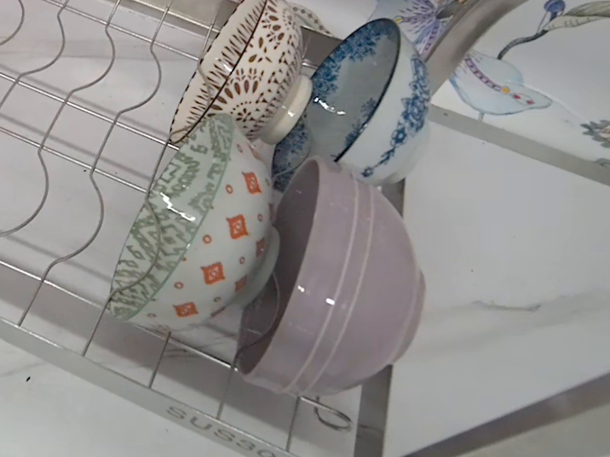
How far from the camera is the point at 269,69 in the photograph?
335 millimetres

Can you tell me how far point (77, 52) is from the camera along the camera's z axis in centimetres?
43.1

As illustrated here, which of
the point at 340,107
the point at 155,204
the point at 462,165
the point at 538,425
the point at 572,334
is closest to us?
the point at 538,425

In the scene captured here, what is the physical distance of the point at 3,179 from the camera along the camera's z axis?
359 mm

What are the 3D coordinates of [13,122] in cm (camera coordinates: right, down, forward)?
(-21.3, -7.2, 38.1)

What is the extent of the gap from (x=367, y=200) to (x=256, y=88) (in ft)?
0.315

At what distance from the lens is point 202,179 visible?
0.879ft

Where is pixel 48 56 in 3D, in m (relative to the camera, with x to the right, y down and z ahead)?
(-0.203, -0.130, 0.419)

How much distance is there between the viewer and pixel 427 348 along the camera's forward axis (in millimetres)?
436

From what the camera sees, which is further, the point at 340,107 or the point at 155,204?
the point at 340,107

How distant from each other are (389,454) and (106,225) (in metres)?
0.215

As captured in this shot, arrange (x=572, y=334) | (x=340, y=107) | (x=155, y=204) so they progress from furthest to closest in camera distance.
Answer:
1. (x=572, y=334)
2. (x=340, y=107)
3. (x=155, y=204)

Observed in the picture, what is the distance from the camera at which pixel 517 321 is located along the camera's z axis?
47.5 cm

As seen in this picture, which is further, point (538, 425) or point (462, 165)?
point (462, 165)

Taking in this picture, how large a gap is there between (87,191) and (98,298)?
0.251 ft

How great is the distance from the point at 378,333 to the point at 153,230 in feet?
0.477

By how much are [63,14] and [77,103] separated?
0.304 ft

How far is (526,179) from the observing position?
1.810 ft

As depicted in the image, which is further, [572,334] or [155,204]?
[572,334]

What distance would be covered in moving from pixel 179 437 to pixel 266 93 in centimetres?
19.4

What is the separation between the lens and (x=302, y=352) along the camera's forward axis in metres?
0.270

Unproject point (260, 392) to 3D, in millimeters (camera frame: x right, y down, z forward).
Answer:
(-31, 92, 368)

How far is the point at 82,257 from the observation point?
359 millimetres
